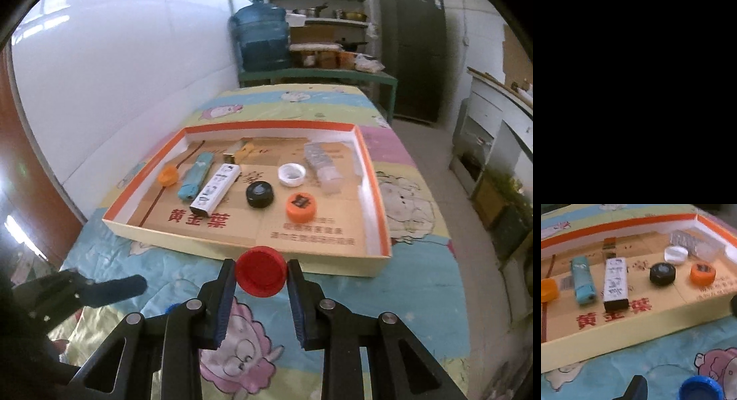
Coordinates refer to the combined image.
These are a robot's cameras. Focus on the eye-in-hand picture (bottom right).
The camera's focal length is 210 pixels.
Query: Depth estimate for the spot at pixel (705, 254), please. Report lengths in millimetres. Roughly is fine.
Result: 258 mm
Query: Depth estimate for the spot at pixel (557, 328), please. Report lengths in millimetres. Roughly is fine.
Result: 192 mm
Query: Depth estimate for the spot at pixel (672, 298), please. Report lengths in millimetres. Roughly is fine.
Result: 209 mm
